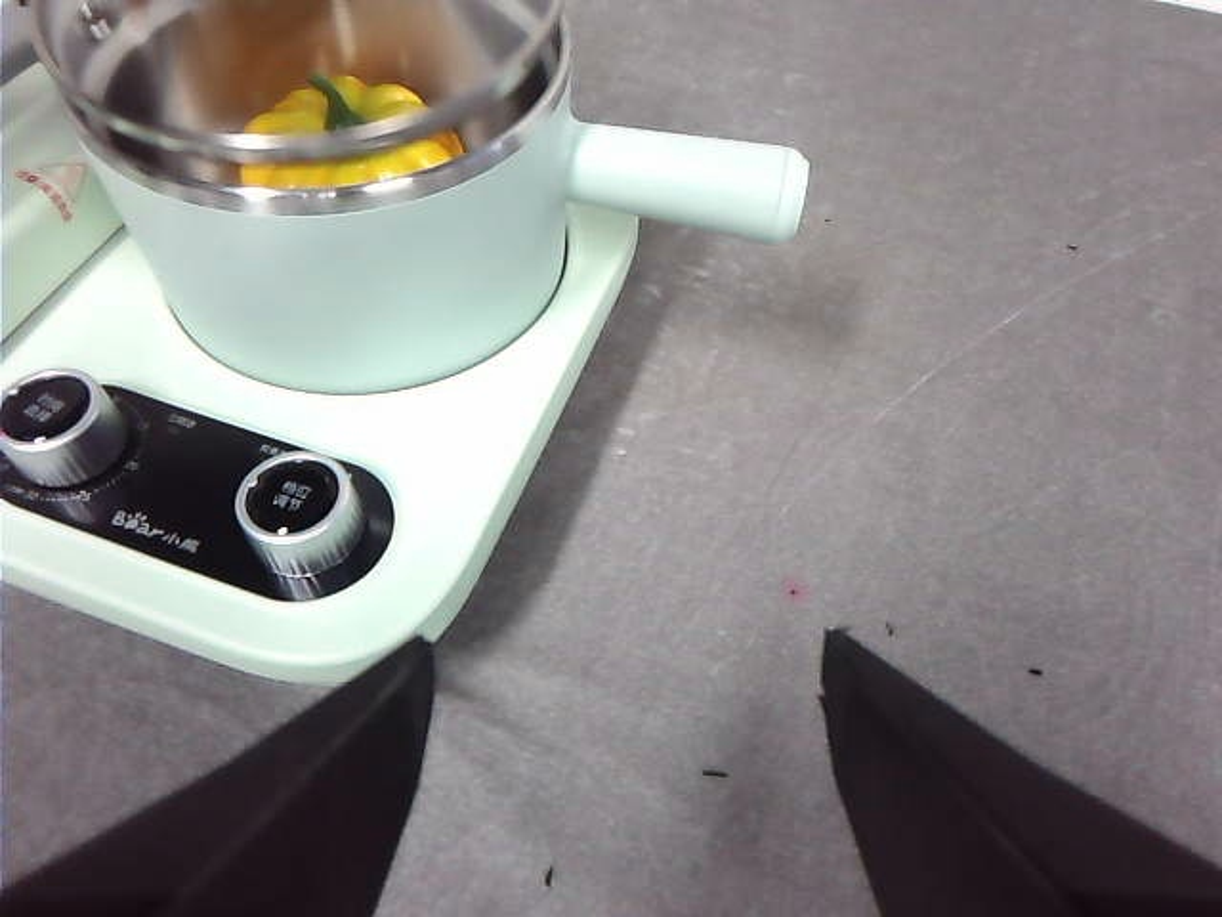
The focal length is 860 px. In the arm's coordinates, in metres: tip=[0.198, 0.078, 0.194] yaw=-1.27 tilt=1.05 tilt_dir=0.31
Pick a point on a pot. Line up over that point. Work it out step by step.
Pot: at (379, 285)
Going straight down, the gripper lands: below the picture
Error right in the picture ~ -0.077 m
Error up in the picture ~ 0.151 m
Picture right, in the arm's axes = (cos(yaw), sin(yaw)) = (cos(-1.27), sin(-1.27)) = (0.296, -0.955)
Picture up, in the arm's axes = (-sin(yaw), cos(yaw)) = (0.955, 0.296)
Move = error right * picture right + error up * picture up = -0.077 * (0.296, -0.955) + 0.151 * (0.955, 0.296) = (0.121, 0.118) m
New position = tip + move = (0.198, 0.078) + (0.121, 0.118) = (0.319, 0.196) m
Distance to move = sqrt(0.121**2 + 0.118**2) = 0.169 m
Lined up already (within 0.02 m)? 0.169 >= 0.02, so no
